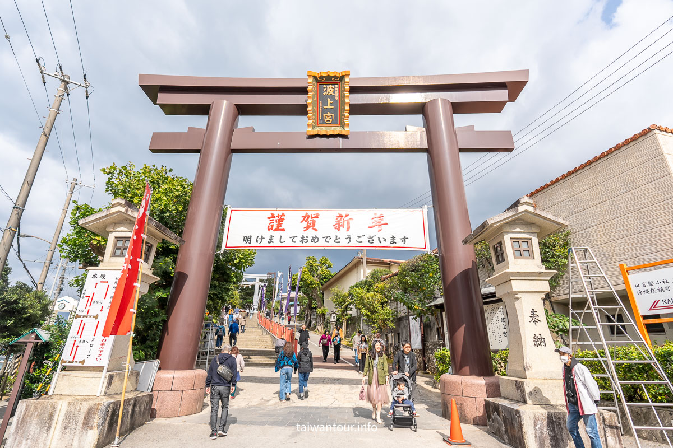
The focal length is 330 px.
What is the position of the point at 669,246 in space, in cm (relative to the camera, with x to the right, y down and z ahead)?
(928, 62, 911)

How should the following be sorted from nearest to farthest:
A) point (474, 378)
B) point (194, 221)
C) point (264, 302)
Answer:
point (474, 378)
point (194, 221)
point (264, 302)

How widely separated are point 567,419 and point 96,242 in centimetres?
1290

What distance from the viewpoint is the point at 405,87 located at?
9148 millimetres

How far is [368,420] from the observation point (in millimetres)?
6770

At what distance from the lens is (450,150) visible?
8.30m

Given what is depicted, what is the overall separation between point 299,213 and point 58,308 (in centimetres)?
3285

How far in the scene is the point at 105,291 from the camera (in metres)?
5.96

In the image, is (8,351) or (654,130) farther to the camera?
(654,130)

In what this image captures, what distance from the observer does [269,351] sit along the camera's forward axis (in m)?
18.7

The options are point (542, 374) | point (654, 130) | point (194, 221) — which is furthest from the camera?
point (654, 130)

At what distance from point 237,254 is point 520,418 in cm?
1146

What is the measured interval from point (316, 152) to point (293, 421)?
21.2ft

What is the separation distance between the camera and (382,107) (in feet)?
30.7

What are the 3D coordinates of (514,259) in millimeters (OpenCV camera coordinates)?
(3371, 676, 6207)

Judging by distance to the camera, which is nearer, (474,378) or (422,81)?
(474,378)

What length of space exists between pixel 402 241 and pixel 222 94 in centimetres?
648

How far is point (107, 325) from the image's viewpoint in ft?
17.0

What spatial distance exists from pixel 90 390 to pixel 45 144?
25.8ft

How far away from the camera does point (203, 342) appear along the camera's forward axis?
51.5 feet

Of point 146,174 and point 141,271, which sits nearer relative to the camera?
point 141,271

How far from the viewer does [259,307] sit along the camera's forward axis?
40.3m

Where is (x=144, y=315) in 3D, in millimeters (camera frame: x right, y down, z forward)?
(-5680, 2711, 9664)
